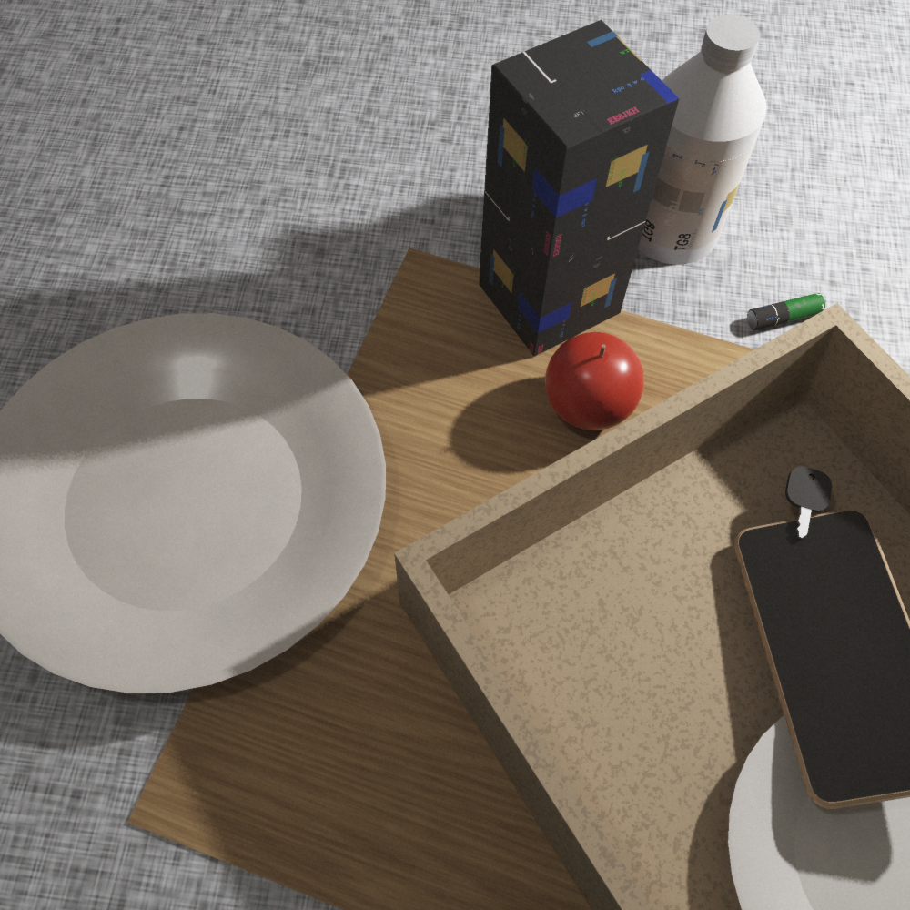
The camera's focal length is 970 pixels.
From the camera's viewpoint, the farther of the bottle at (705, 143) and the box at (569, 181) is the bottle.
Seen from the camera, point (640, 585) lies at a depth of 22 inches.
The depth gap between the battery at (785, 311) and the farther point (772, 86) is 5 inches.
From the viewpoint of this photo, the key at (807, 494) is 22 inches away.
The distance from the battery at (785, 311) to the box at (569, 181) is 9 inches.
Straight-line distance, the key at (807, 494) to the bottle at (705, 143): 9 inches.
The direct distance between point (585, 237) and point (290, 289) works out to 9 inches.
The distance from point (772, 86) to point (640, 585) is 17 inches.
